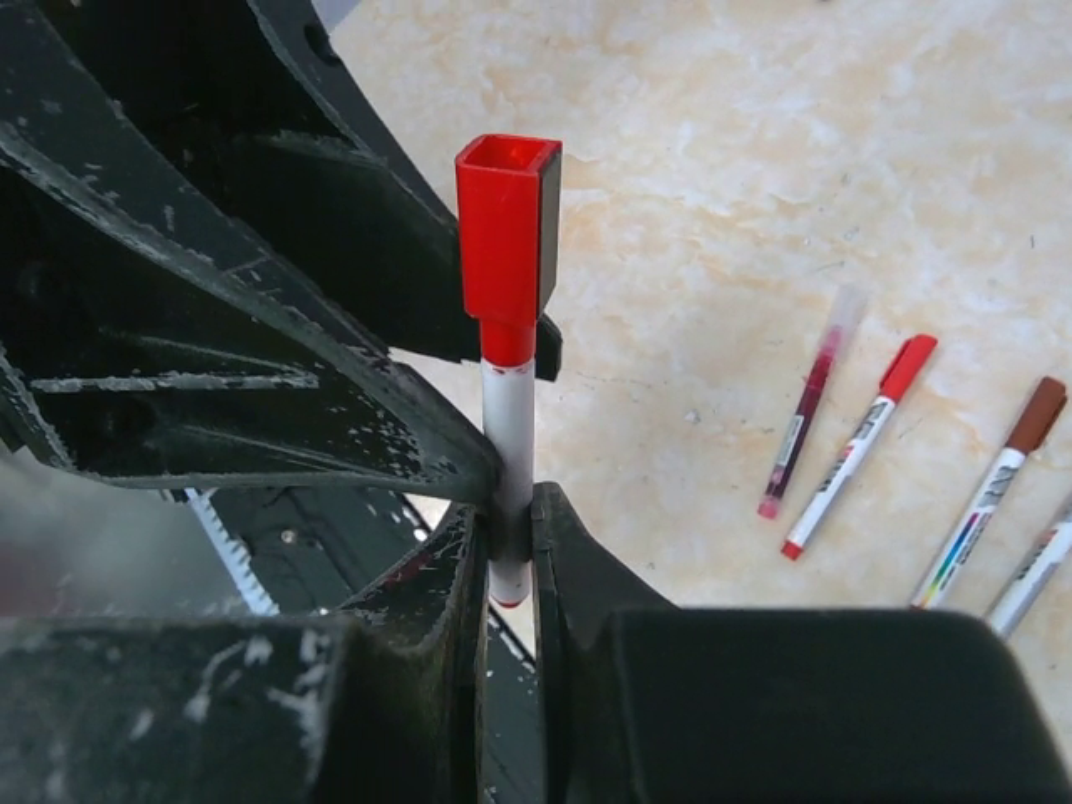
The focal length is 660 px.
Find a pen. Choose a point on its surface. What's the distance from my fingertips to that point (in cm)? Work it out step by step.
Where the fingertips would meet: pixel (519, 496), depth ≈ 14.9 cm
Pen: pixel (913, 352), depth ≈ 34.9 cm
Forward = object depth − fingertip depth = 34.9 − 14.9 = 20.0 cm
Right of the fingertips ≈ 20.6 cm
Down from the fingertips ≈ -5.0 cm
Distance = √(forward² + right² + down²) = √(20.0² + 20.6² + (-5.0)²) = 29.1 cm
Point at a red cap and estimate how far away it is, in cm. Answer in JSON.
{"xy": [508, 175], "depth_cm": 8.3}
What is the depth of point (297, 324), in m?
0.100
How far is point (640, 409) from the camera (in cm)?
40.0
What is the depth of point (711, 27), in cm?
47.1
